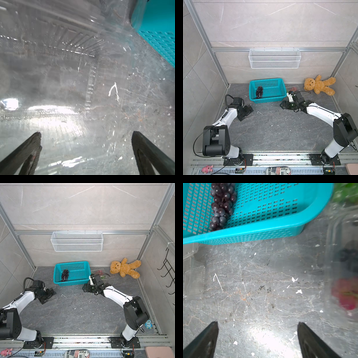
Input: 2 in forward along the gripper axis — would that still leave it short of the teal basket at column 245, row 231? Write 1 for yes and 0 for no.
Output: 1
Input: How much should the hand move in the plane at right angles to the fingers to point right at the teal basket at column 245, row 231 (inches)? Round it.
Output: 1 in left, 3 in up
